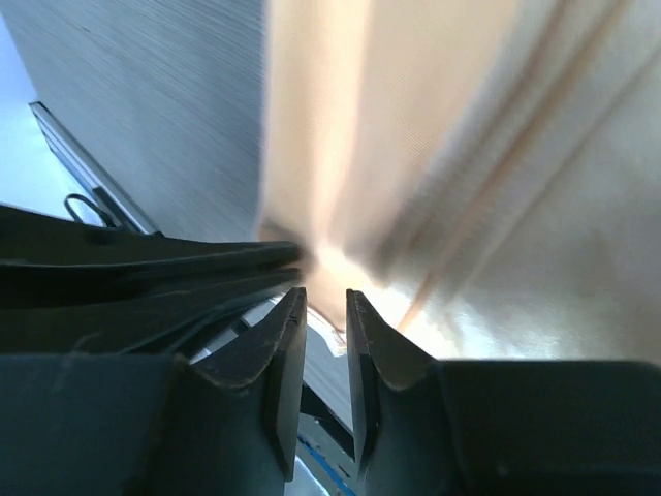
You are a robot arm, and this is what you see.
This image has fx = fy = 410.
What's the camera depth reading for the spot at pixel (239, 171)?
a) 17.3 inches
b) 3.9 inches
c) 8.2 inches
Answer: c
Which has more distance from the camera: the spot at pixel (601, 95) or the spot at pixel (36, 114)?
a) the spot at pixel (601, 95)
b) the spot at pixel (36, 114)
Answer: b
Depth to the spot at pixel (384, 64), please.
a) 4.4 inches
b) 2.3 inches
c) 1.3 inches
Answer: a
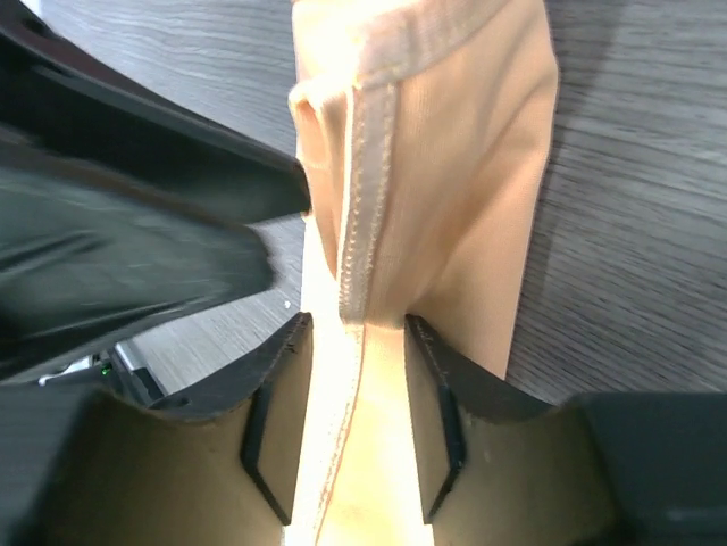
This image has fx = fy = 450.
What's the camera depth reading for the spot at pixel (528, 304)?
a) 10.7 inches
b) 5.0 inches
c) 23.2 inches
Answer: b
Which has more distance from the camera: the spot at pixel (493, 27) or the spot at pixel (493, 330)?
a) the spot at pixel (493, 330)
b) the spot at pixel (493, 27)
Answer: a
Depth to the spot at pixel (316, 405), please.
a) 14.8 inches
b) 31.8 inches
c) 3.2 inches
d) 6.9 inches
Answer: d
